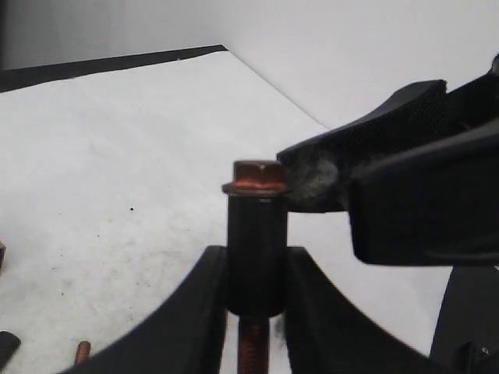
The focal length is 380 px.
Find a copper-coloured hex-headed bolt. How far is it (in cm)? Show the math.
Pixel: (257, 178)
Endpoints: (233, 178), (284, 178)
Span in pixels = 284 − 233 = 51 px
Physical span ≈ 1.5 cm
Distance from the camera = focal length × physical span / span in pixels = 380 × 1.5 / 51 = 11.2 cm
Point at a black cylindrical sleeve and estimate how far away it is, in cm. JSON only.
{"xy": [256, 234], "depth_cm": 10.4}
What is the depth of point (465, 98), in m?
0.155
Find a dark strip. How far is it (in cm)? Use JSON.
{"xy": [110, 65], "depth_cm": 60.6}
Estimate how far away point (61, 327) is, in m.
0.317
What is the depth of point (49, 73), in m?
0.530
